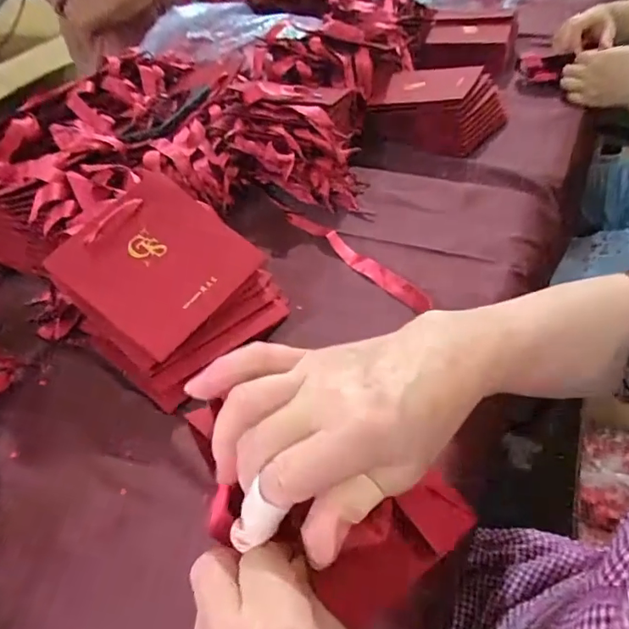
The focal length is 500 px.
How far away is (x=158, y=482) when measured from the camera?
0.397m

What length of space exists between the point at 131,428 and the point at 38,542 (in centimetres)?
10.6

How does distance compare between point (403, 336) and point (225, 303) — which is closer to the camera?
point (403, 336)

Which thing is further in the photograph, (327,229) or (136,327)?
(327,229)

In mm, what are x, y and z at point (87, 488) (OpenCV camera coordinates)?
(-182, 140, 404)

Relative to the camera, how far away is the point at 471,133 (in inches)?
29.07

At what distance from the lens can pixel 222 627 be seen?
0.198 meters

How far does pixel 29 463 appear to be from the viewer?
0.425m

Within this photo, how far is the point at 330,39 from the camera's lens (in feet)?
2.410

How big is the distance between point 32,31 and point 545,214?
176.0cm

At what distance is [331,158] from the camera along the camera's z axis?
0.629m

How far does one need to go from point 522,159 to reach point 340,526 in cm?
82.0

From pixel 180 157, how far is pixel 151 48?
17.14 inches

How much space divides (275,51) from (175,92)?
0.590 feet

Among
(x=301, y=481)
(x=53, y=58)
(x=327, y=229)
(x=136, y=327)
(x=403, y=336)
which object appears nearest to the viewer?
(x=301, y=481)

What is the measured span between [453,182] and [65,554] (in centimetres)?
59.4

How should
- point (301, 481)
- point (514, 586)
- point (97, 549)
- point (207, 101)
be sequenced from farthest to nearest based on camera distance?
point (207, 101) > point (514, 586) > point (97, 549) > point (301, 481)

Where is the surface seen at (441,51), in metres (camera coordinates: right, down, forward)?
(0.218, -0.454, 0.866)

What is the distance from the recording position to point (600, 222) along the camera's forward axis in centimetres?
93.2

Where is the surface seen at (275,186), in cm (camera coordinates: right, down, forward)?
(-5.3, -17.7, 69.2)

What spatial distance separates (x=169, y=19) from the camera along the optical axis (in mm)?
916

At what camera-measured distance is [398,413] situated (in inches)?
8.63

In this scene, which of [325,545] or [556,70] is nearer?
[325,545]
